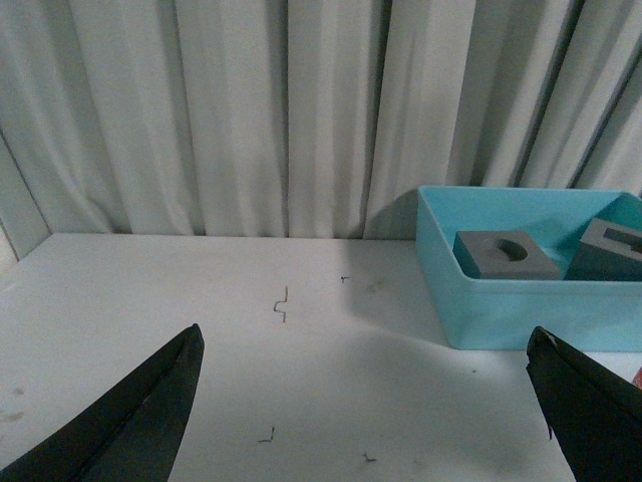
Input: How far apart are the jaw tips and the blue box at (503, 320)? A rough figure will do.
Output: roughly 14in
